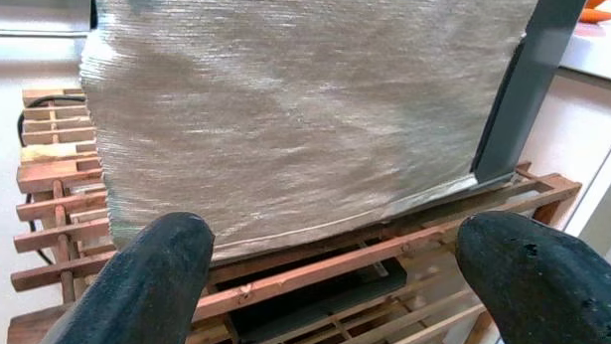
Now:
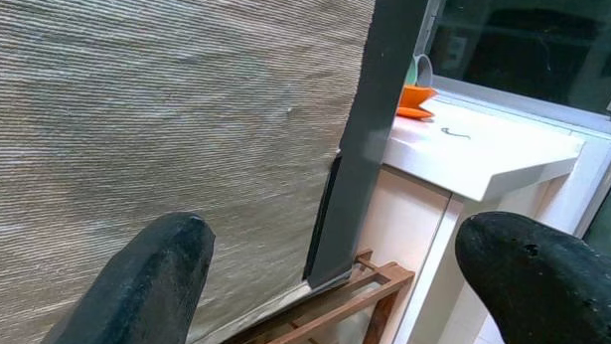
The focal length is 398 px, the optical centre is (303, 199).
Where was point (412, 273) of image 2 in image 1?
[579, 184]
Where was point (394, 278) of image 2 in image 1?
[559, 187]
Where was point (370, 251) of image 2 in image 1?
[528, 162]
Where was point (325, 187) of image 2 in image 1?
[504, 75]
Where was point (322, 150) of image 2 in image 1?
[508, 33]
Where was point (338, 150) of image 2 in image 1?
[523, 34]
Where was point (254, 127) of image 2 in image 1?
[453, 2]
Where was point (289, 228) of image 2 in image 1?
[467, 113]
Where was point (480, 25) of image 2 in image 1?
out of view
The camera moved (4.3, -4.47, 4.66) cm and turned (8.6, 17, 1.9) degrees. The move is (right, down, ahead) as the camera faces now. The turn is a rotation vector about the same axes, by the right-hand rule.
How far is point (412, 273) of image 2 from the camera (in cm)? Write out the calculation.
Match in image 1: (579, 184)
Lens distortion: small
Without the rotation = (579, 184) rotated by (-8.6, -17, -1.9) degrees = (431, 236)
Shift in y = 236 - 273 = -37 px
Pixels from centre = 236 - 199 = 37 px
Depth = (focal length * move down - pixels from centre * move ahead) / shift = (398 * (-4.47) - 37 * 4.66) / (-37) = (-1779.06 - 172.42) / (-37) = -1951.48 / (-37) = 52.7 cm
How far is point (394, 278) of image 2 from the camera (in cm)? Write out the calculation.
Match in image 1: (559, 187)
Lens distortion: small
Without the rotation = (559, 187) rotated by (-8.6, -17, -1.9) degrees = (416, 239)
Shift in y = 239 - 278 = -39 px
Pixels from centre = 239 - 199 = 40 px
Depth = (focal length * move down - pixels from centre * move ahead) / shift = (398 * (-4.47) - 40 * 4.66) / (-39) = (-1779.06 - 186.4) / (-39) = -1965.46 / (-39) = 50.4 cm
